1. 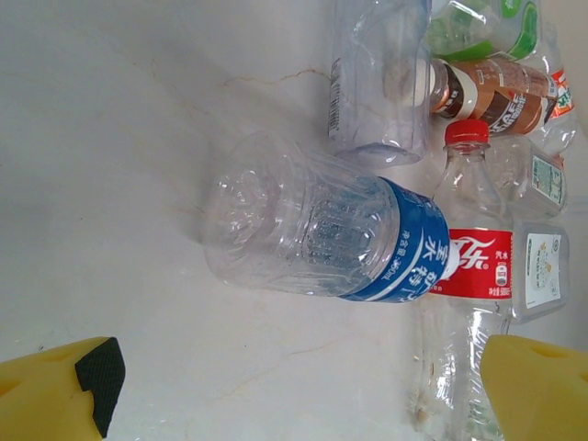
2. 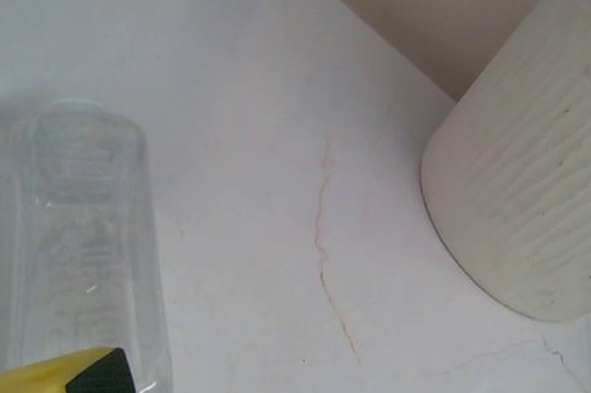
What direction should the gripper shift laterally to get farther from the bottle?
Right
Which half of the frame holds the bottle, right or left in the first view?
Right
